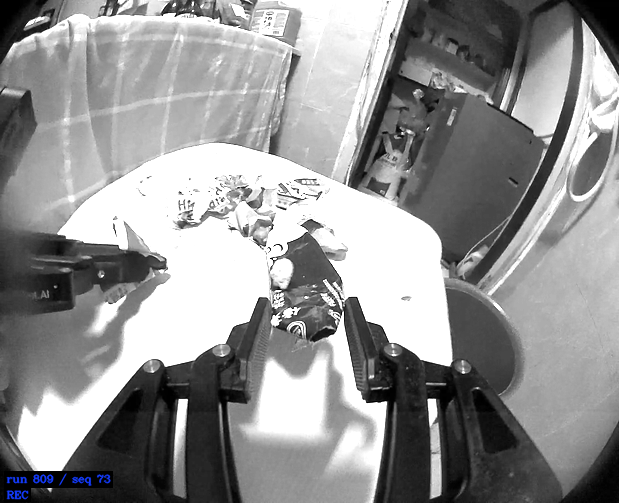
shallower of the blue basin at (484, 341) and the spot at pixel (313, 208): The spot at pixel (313, 208)
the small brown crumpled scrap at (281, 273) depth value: 0.149 m
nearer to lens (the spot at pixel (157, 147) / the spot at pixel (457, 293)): The spot at pixel (157, 147)
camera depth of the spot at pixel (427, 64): 1.227 m
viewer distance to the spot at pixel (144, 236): 0.188 m
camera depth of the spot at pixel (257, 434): 0.104 m
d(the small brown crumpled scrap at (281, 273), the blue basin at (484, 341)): 0.485 m
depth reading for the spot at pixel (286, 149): 0.758 m
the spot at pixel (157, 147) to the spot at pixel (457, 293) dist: 0.633 m
